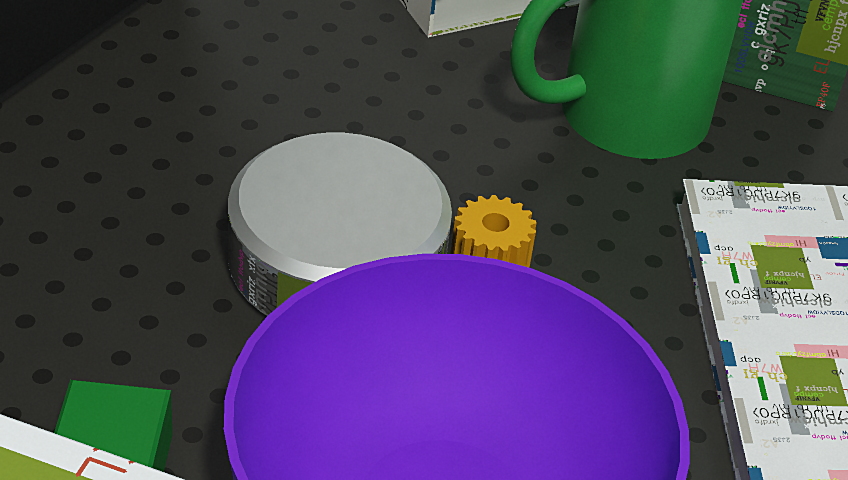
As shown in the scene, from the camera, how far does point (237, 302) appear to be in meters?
0.610

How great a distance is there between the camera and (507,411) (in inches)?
22.40

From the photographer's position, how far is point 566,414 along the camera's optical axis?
22.10 inches

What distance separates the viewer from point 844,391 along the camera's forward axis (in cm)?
58.2

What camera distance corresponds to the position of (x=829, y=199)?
66.0 cm

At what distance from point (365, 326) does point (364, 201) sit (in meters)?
0.060

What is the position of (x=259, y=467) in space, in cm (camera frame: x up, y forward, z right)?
(-7.4, 52.0, -5.3)

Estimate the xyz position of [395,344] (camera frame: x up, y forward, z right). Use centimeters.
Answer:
(-3.7, 57.0, -1.0)

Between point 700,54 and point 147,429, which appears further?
point 700,54

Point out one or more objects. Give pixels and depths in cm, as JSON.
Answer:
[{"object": "gear", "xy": [494, 231], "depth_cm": 63.8}]

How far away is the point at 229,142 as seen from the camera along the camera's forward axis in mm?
678

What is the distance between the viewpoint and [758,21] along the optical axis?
71.1 centimetres

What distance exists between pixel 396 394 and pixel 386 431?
0.047 ft

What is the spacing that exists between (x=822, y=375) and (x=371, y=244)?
172 mm

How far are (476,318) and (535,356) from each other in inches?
0.98

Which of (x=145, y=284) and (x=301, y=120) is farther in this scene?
(x=301, y=120)

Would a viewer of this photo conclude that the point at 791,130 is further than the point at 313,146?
Yes

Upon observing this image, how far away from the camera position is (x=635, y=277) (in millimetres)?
638
